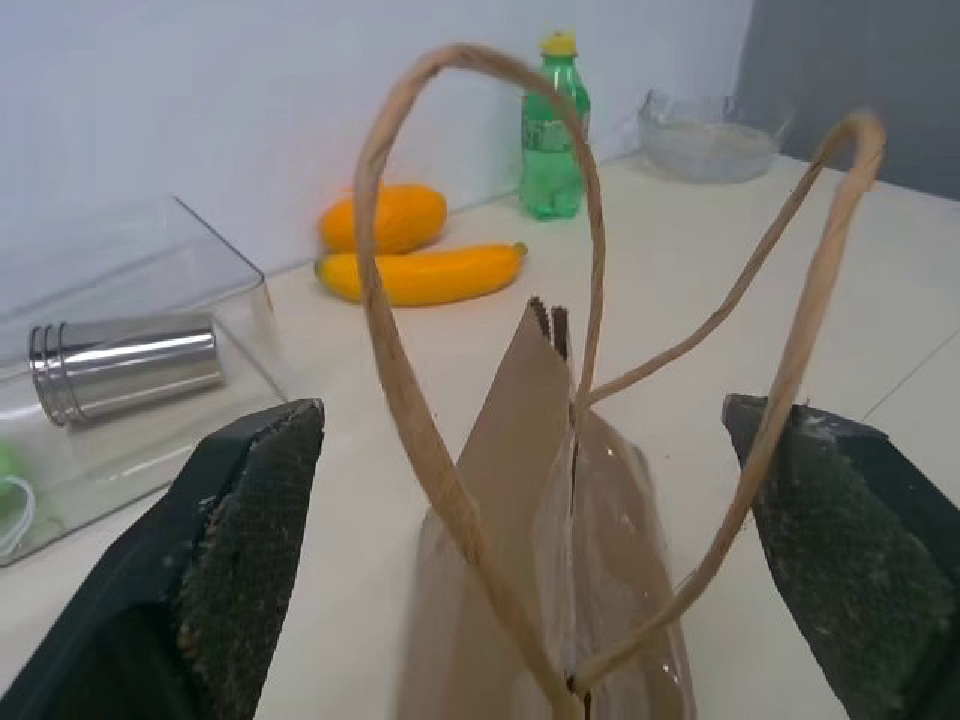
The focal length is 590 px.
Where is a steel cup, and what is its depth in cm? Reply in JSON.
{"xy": [128, 368], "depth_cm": 34.3}
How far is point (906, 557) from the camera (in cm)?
6.1
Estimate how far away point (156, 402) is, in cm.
35.7
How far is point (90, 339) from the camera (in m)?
0.339
